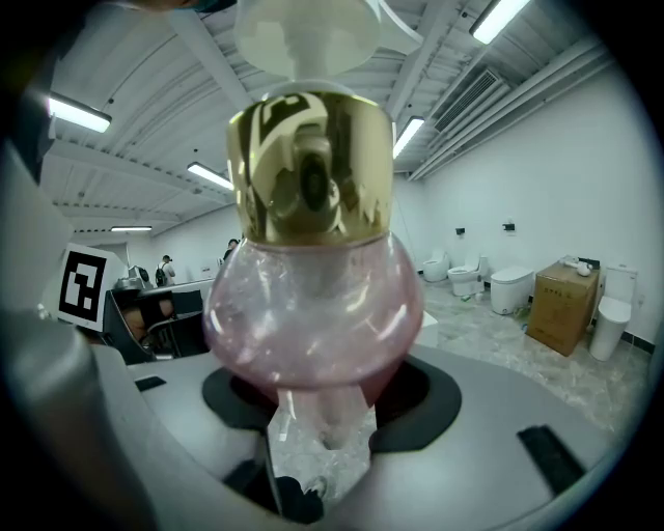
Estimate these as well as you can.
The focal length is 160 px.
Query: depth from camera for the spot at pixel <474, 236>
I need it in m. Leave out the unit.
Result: 2.31
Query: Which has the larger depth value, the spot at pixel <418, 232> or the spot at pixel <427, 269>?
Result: spot at pixel <418, 232>
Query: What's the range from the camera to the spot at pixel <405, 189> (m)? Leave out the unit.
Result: 3.56
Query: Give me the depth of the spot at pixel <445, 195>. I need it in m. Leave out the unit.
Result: 2.84
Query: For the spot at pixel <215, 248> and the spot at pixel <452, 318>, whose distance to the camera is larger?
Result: spot at pixel <215, 248>
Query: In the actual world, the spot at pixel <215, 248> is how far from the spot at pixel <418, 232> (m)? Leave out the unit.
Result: 5.37
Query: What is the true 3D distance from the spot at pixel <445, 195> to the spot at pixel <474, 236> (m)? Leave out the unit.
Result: 1.14
